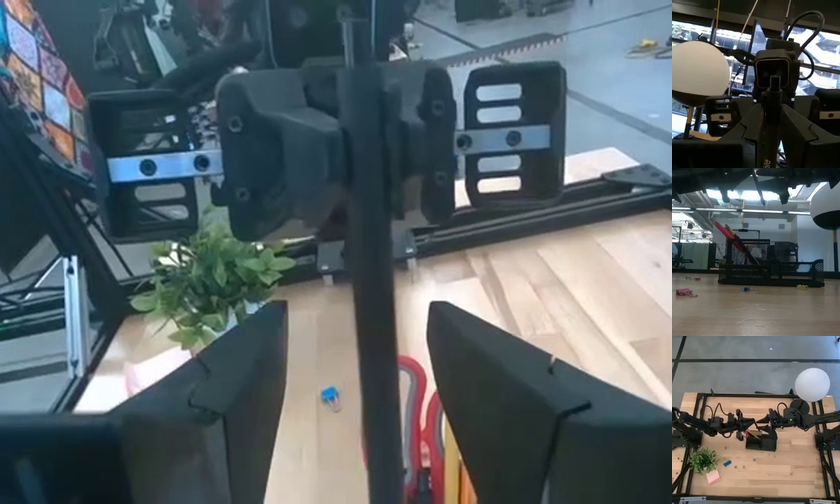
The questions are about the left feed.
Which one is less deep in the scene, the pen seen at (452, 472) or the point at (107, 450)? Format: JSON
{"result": "point at (107, 450)"}
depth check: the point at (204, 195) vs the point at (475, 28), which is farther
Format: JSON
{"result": "point at (475, 28)"}
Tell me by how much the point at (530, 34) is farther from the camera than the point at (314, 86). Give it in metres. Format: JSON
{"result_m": 4.27}
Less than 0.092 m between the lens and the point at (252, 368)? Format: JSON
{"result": true}
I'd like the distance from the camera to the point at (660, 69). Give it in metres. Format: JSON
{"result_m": 3.25}
